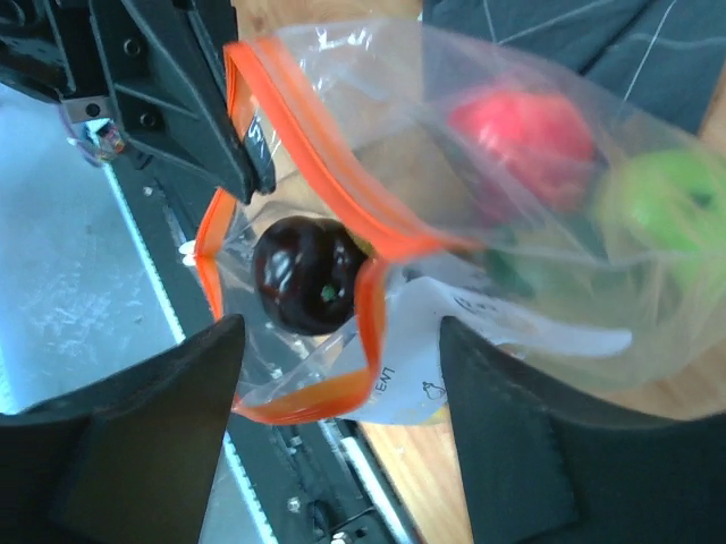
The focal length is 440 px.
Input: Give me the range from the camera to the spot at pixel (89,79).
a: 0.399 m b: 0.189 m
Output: b
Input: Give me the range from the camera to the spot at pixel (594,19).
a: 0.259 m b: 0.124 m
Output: a
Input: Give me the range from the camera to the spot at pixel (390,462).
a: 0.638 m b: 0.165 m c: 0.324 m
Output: c
